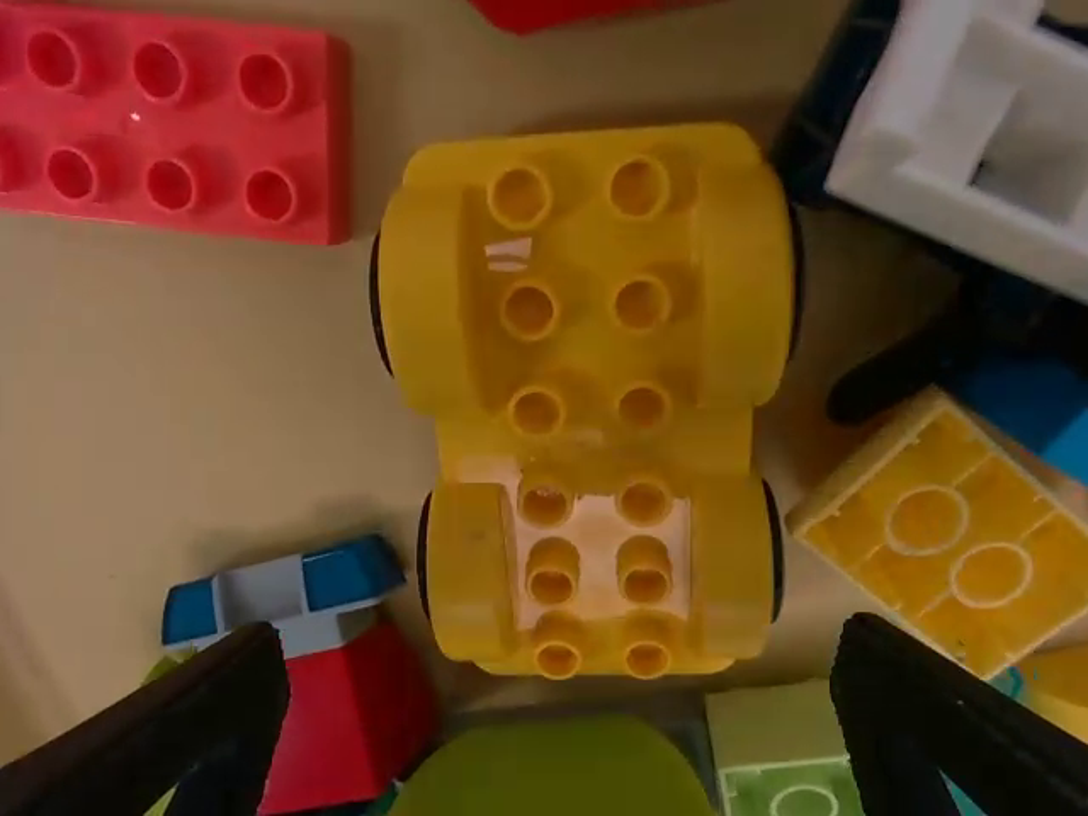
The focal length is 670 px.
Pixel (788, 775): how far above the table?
0.02 m.

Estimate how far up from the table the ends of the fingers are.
0.04 m.

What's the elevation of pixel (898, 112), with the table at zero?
0.06 m.

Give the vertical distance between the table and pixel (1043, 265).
0.05 m.

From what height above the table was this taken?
0.12 m.

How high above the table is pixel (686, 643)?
0.02 m.

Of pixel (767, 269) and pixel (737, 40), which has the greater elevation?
Pixel (767, 269).

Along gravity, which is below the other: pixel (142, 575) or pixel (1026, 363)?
Pixel (142, 575).

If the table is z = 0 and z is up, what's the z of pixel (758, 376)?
0.03 m.

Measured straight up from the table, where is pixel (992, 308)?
0.02 m.

